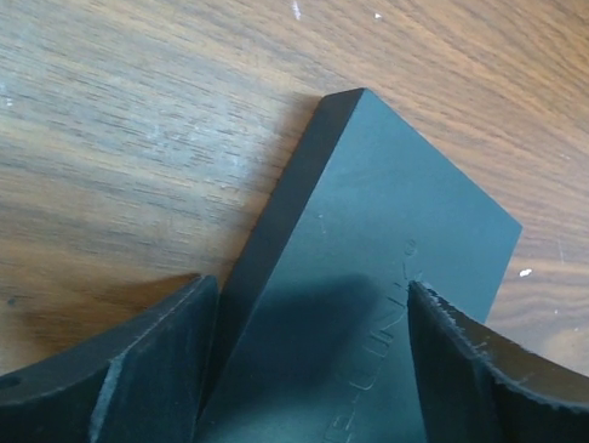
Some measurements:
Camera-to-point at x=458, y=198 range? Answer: 17 centimetres
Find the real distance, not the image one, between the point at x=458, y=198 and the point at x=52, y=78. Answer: 13 centimetres
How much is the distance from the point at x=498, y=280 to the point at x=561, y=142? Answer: 11 centimetres
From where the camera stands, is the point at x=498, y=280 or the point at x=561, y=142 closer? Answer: the point at x=498, y=280
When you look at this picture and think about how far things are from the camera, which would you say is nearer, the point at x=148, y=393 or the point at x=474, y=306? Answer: the point at x=148, y=393
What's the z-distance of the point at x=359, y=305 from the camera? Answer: 15 centimetres
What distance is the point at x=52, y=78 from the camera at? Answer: 13 centimetres
